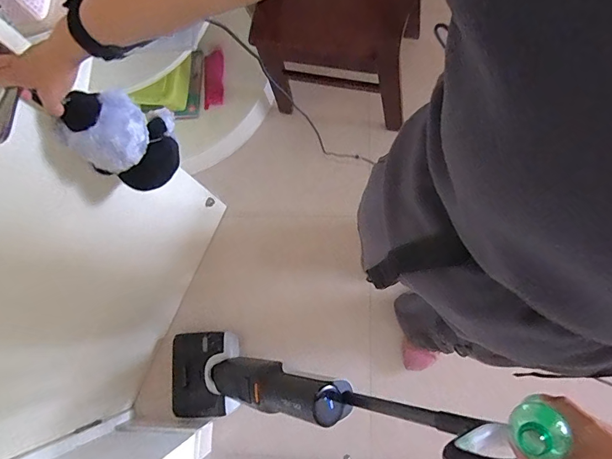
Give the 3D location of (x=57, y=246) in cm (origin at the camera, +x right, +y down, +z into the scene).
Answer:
(-49.2, 3.3, 79.9)

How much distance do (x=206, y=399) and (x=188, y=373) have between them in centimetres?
9.9

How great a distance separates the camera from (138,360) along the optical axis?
1.27 m

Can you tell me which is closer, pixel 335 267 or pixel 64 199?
pixel 64 199

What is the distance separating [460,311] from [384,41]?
36.34 inches

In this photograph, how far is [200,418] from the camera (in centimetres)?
127.9

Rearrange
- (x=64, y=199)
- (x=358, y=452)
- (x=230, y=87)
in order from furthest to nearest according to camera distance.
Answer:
(x=230, y=87)
(x=358, y=452)
(x=64, y=199)

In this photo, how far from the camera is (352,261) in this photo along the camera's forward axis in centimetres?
139.0

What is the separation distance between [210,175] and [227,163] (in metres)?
0.07

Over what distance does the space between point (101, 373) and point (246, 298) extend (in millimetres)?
476

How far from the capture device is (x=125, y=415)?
130.4 centimetres

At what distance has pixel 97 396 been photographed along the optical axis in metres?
1.12

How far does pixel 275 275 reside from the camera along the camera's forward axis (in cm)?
141.5

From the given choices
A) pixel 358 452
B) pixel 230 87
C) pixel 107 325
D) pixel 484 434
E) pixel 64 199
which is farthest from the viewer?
pixel 230 87

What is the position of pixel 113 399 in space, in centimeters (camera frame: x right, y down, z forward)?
(-57.7, 51.1, 120.9)

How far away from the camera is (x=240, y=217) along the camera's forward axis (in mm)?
1460

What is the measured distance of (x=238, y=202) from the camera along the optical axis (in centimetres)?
147.0

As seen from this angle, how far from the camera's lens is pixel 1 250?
27.25 inches

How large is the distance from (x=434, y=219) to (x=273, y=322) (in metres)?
1.07

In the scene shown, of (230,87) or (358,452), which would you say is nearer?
(358,452)

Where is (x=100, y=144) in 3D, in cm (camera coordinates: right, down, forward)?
(-33.5, -13.9, 65.8)

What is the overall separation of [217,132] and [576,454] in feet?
4.22

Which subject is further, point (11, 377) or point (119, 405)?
point (119, 405)
